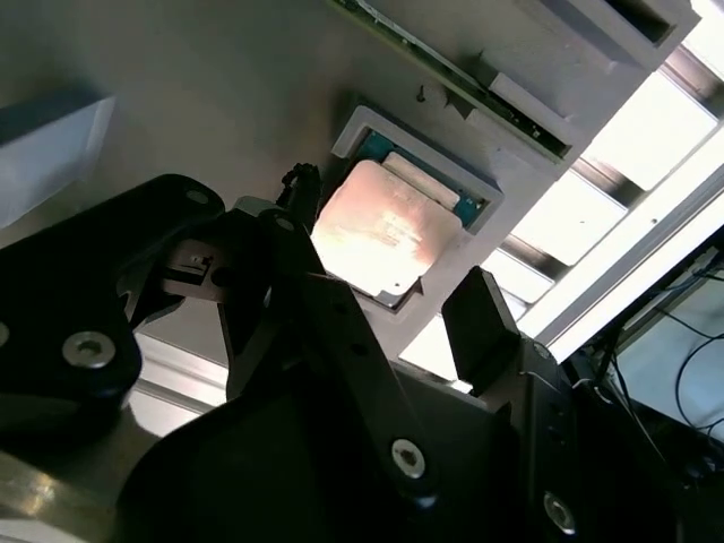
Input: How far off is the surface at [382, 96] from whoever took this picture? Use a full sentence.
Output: In camera coordinates, the surface at [382, 96] has a depth of 5.6 in.
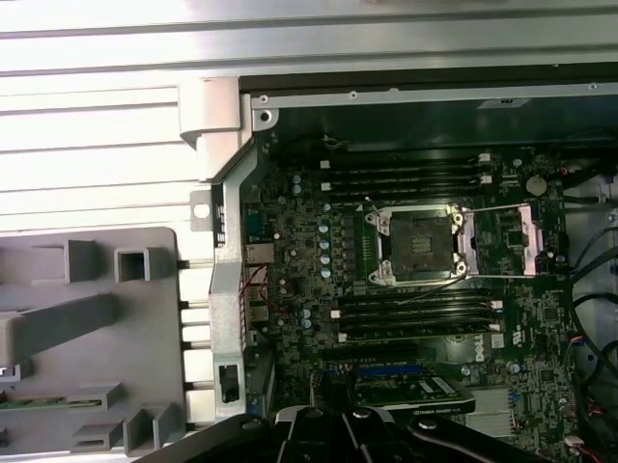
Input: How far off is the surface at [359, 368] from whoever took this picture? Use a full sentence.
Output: In camera coordinates, the surface at [359, 368] has a depth of 14.0 in.
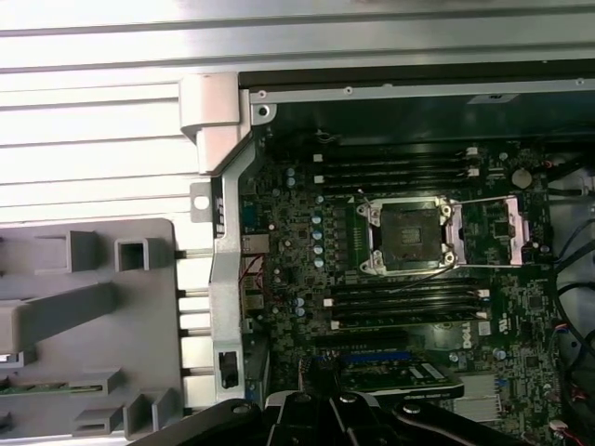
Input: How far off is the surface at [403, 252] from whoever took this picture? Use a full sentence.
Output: In camera coordinates, the surface at [403, 252] has a depth of 14.1 in.
